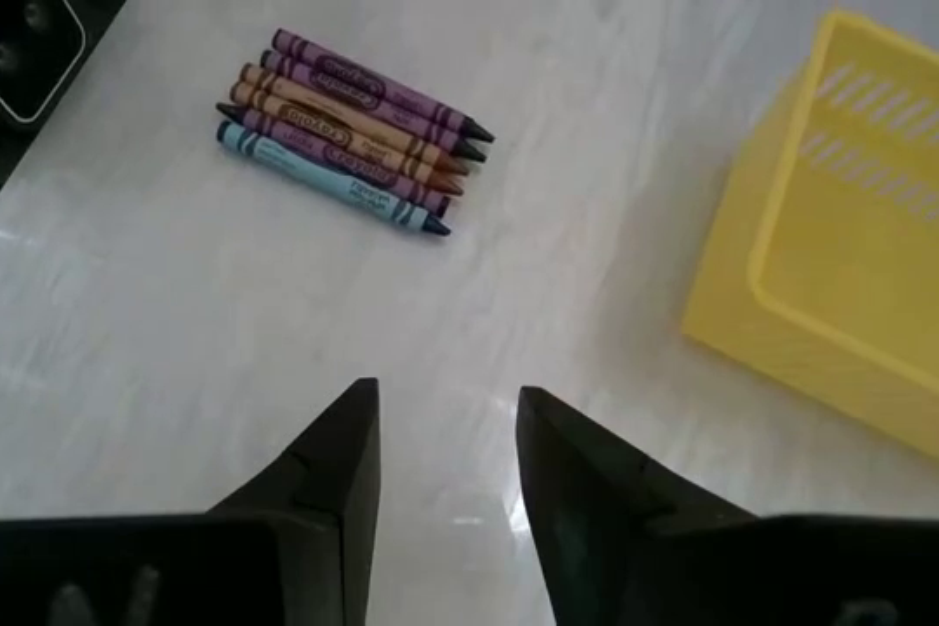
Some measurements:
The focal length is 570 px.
I'm teleoperating. How do I nudge the gripper in its own frame to get to the blue crayon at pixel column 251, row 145?
6 cm left, 4 cm up, 11 cm forward
Tell me the sideways offset of the yellow tray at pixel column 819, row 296 relative to the end effector.
15 cm right
After a 7 cm push forward along its pointing axis, is the end effector still shy of the yellow tray?
yes
